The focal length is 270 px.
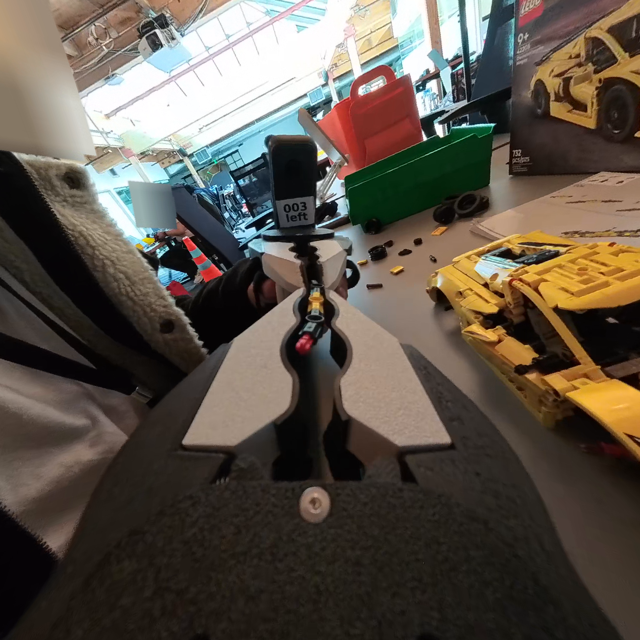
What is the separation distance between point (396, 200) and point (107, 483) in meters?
0.612

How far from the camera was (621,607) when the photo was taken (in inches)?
4.31

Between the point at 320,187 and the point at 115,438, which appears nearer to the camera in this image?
the point at 115,438

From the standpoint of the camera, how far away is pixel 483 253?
0.268 meters

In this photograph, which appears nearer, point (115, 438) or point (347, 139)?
point (115, 438)

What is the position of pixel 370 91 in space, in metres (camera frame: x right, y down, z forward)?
(0.185, -0.838, 0.983)

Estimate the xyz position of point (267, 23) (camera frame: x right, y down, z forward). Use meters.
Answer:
(-0.885, -4.995, 4.524)

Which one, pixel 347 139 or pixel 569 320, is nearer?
pixel 569 320

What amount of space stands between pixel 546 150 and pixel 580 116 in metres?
0.062

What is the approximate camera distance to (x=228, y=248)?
121.0 cm

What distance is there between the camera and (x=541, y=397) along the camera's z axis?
6.34 inches

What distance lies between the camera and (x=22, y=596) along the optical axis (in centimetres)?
12.6

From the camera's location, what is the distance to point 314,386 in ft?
0.922

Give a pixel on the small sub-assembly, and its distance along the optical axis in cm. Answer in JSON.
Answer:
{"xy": [313, 320], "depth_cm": 11.9}

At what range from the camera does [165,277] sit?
3.985 meters

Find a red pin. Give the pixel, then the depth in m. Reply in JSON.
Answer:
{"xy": [304, 343], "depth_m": 0.109}

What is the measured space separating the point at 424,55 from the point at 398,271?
19.306 feet

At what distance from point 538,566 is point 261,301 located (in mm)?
280

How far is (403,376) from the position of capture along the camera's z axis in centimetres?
8.2
